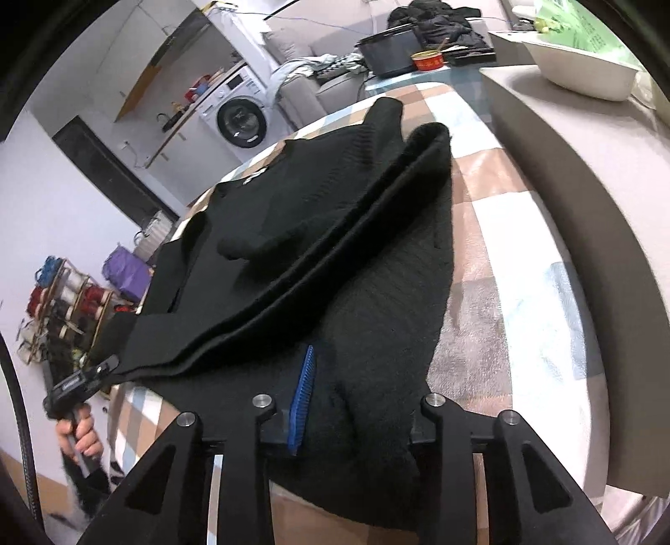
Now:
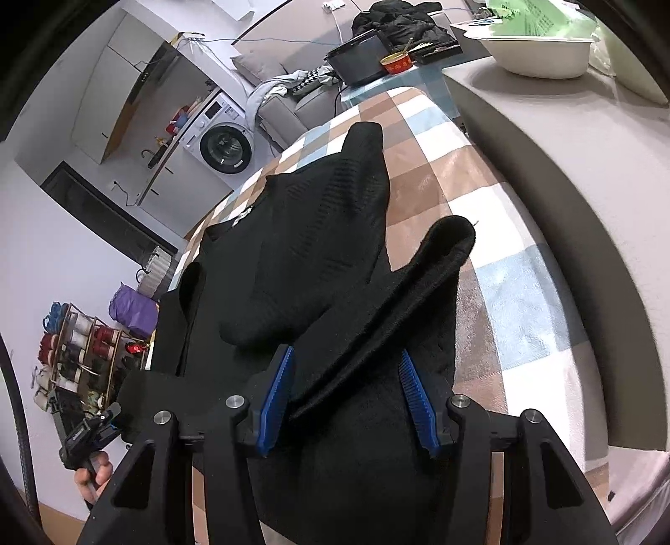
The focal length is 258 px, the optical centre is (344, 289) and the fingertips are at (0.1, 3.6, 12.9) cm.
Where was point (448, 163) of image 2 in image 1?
[476, 162]
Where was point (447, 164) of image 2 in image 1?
[474, 163]
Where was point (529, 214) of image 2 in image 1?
[557, 230]
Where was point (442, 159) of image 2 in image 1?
[470, 157]
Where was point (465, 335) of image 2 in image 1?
[478, 348]
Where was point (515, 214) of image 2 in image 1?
[543, 225]
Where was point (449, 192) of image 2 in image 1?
[474, 191]
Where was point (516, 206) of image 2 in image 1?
[544, 217]
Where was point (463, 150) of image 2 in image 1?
[493, 151]
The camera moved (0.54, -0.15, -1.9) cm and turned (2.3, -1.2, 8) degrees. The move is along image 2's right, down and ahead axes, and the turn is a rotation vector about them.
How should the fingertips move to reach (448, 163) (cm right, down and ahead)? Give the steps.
Match in image 1: (476, 162)
Lens distortion: too large to triangulate
Depth ≈ 19.7 cm
Right of the camera ≈ 9.4 cm
Down from the camera ≈ -11.3 cm
Offset = (right, down, depth) - fingertips = (9.4, -11.3, 19.7) - (0.1, 3.6, 12.9) = (9.3, -14.9, 6.8) cm
Between the fingers? no
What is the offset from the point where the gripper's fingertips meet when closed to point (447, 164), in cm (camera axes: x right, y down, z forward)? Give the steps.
Match in image 1: (474, 163)
Lens distortion: too large to triangulate
Depth ≈ 19.6 cm
Right of the camera ≈ 9.1 cm
Down from the camera ≈ -11.0 cm
Offset = (right, down, depth) - fingertips = (9.1, -11.0, 19.6) - (0.1, 3.6, 12.9) = (9.0, -14.6, 6.7) cm
Between the fingers? no
